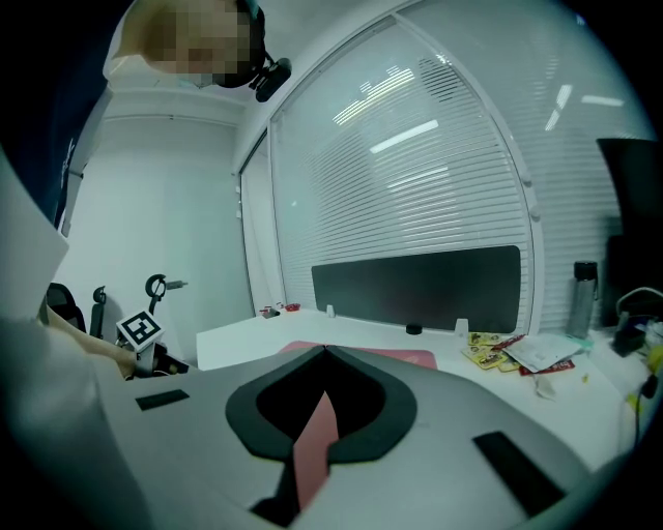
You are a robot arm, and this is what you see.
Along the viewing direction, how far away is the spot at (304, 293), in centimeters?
About 92.0 cm.
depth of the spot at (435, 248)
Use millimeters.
About 423 mm.
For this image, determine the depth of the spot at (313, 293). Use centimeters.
About 86.0 cm.
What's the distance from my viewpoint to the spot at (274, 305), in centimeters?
About 150.5 cm.
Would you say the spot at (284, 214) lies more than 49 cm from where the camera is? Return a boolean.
True
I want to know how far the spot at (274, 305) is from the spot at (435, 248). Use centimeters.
About 145.4 cm.
